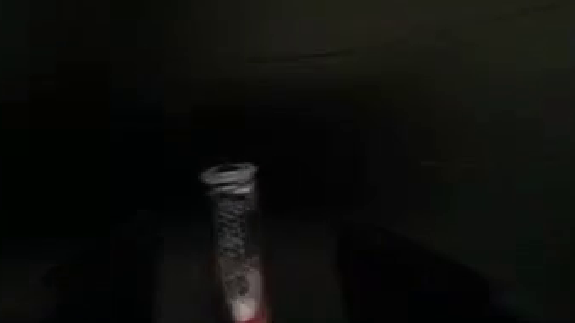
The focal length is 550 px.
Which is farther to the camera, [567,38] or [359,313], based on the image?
[567,38]

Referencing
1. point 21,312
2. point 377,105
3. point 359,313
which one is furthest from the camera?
point 377,105

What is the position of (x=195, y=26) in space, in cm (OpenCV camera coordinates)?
(-1.9, -2.8, 11.0)

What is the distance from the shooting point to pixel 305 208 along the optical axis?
0.418ft

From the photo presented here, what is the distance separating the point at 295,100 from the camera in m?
0.120

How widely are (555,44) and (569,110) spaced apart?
17 millimetres

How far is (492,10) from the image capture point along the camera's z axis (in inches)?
5.08

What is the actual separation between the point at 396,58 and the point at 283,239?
4.8cm

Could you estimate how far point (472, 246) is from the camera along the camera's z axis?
143 millimetres

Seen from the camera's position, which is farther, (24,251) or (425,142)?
(425,142)

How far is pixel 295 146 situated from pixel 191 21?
0.035 metres

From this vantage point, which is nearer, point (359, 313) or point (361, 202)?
point (359, 313)

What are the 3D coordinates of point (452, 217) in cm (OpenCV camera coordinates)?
(3.8, 1.3, 13.9)

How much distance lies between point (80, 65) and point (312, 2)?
1.96 inches

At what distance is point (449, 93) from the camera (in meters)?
0.131

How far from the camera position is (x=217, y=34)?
112mm

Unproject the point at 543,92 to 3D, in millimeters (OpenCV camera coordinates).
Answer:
(59, -16, 138)

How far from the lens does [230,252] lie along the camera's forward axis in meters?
0.125

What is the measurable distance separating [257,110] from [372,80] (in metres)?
0.027

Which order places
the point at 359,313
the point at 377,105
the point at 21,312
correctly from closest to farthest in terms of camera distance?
the point at 21,312
the point at 359,313
the point at 377,105

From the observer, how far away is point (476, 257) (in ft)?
0.474

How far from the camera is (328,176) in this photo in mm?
127

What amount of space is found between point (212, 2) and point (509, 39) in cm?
6.9
